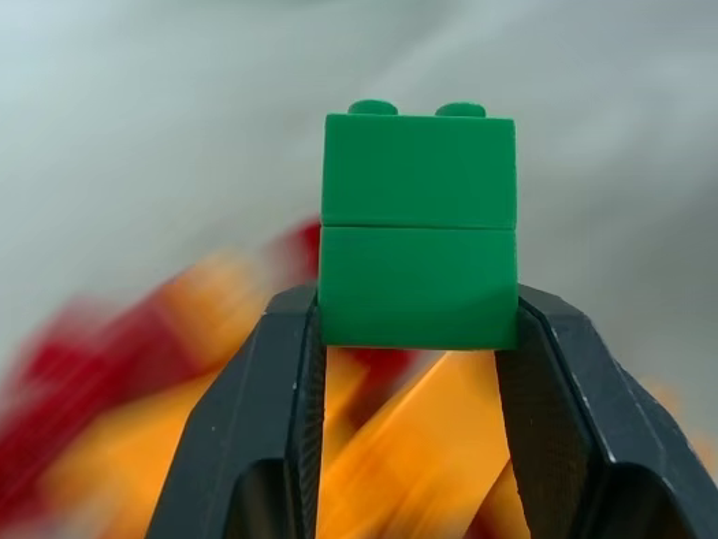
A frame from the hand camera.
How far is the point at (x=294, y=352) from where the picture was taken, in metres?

about 0.070 metres

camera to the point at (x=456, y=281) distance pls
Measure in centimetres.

about 8.5 centimetres

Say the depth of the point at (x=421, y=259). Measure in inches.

about 3.4 inches

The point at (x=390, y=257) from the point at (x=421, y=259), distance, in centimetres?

about 0.5 centimetres

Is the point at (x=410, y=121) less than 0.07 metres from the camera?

no

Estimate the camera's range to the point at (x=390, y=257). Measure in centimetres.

about 8.7 centimetres

